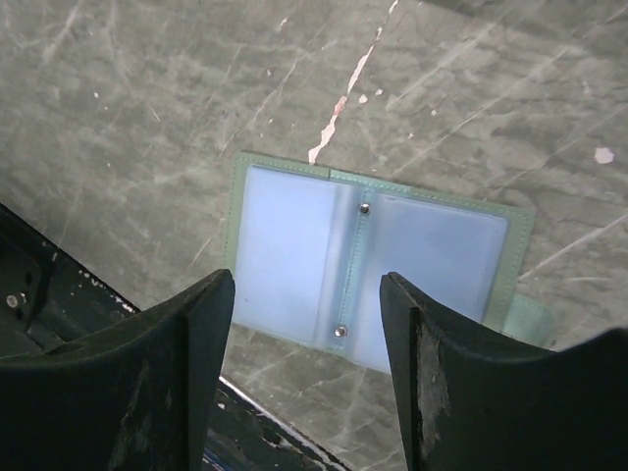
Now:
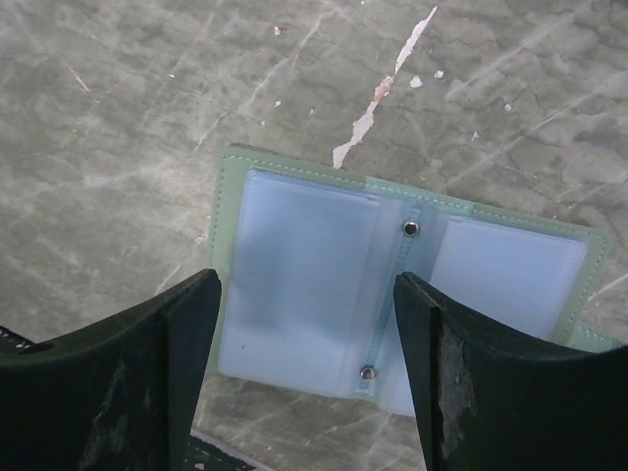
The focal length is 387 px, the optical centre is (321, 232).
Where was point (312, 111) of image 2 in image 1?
[293, 124]
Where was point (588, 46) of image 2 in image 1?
[491, 62]
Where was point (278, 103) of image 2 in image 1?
[271, 121]
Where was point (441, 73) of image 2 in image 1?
[380, 91]
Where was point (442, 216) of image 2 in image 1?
[386, 198]
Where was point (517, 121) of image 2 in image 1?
[443, 122]
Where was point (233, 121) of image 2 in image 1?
[242, 134]
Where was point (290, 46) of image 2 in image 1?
[278, 82]
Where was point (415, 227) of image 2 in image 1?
[368, 207]
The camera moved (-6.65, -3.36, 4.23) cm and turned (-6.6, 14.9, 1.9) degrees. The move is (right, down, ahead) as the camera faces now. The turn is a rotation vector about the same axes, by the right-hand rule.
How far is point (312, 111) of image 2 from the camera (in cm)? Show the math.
In image 1: (293, 124)
Lens distortion: small
Corrected for the turn = (293, 124) rotated by (6.6, -14.9, -1.9) degrees = (179, 69)
Disparity in x = 179 − 312 = -133 px
Pixels from centre = 179 − 321 = -142 px
Depth = (focal length × move right − pixels from centre × move ahead) / disparity = (387 × (-6.65) − (-142) × 4.23) / (-133) = (-2573.55 − (-600.66)) / (-133) = -1972.89 / (-133) = 14.8 cm
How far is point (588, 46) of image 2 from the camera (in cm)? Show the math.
In image 1: (491, 62)
Lens distortion: small
Corrected for the turn = (491, 62) rotated by (6.6, -14.9, -1.9) degrees = (381, 17)
Disparity in x = 381 − 588 = -207 px
Pixels from centre = 381 − 321 = 60 px
Depth = (focal length × move right − pixels from centre × move ahead) / disparity = (387 × (-6.65) − 60 × 4.23) / (-207) = (-2573.55 − 253.8) / (-207) = -2827.35 / (-207) = 13.7 cm
